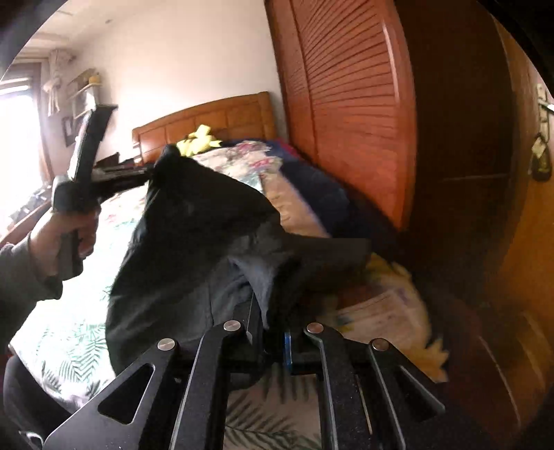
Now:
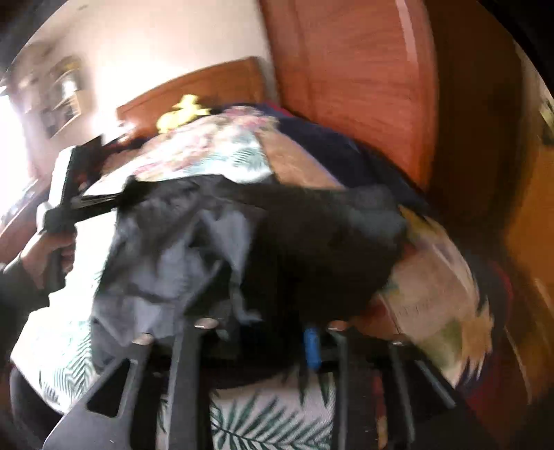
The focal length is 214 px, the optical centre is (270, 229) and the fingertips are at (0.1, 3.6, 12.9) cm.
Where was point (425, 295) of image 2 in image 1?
[372, 331]
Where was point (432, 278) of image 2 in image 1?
[382, 318]
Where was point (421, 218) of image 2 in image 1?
[389, 265]
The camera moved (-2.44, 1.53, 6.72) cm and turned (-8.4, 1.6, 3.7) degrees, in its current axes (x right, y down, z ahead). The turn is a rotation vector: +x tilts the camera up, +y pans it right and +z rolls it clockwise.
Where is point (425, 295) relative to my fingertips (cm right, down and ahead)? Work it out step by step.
In image 1: (372, 331)
Lens distortion: too large to triangulate
Depth ~ 14.4 cm
Right of the camera ~ 13.7 cm
Down from the camera ~ 5.8 cm
Offset = (right, down, depth) - fingertips = (13.7, 5.8, 14.4) - (0.1, 3.6, 12.9) = (13.6, 2.2, 1.5) cm
Would closing now pinch that exact spot? no
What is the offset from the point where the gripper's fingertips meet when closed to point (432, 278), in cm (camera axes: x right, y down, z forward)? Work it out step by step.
In image 1: (382, 318)
Lens distortion: too large to triangulate
Depth ~ 15.4 cm
Right of the camera ~ 15.4 cm
Down from the camera ~ 4.7 cm
Offset = (right, down, depth) - fingertips = (15.4, 4.7, 15.4) - (0.1, 3.6, 12.9) = (15.3, 1.1, 2.5) cm
Would closing now pinch that exact spot? no
